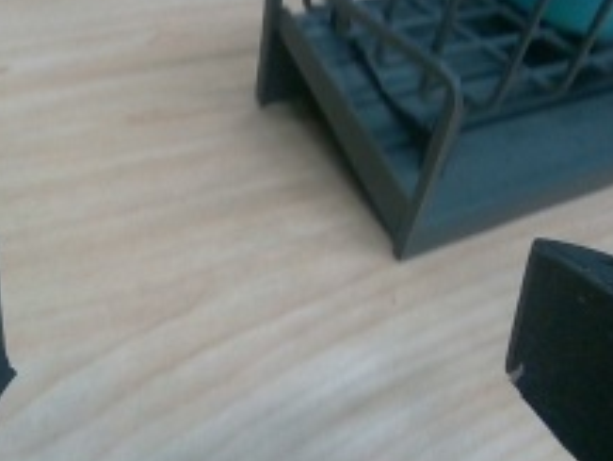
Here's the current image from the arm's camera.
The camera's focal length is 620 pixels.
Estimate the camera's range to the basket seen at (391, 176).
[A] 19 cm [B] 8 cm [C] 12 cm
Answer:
[A] 19 cm
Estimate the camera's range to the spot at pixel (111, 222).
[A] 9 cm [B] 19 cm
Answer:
[B] 19 cm
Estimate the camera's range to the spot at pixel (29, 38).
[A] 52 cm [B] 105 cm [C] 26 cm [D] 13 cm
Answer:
[C] 26 cm
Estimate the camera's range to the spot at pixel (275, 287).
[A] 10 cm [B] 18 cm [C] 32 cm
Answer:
[B] 18 cm
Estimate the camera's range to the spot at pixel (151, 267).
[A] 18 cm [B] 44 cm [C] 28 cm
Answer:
[A] 18 cm
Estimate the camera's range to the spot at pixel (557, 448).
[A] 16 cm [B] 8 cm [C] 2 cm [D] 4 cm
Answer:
[A] 16 cm
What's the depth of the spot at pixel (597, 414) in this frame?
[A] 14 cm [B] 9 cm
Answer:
[B] 9 cm
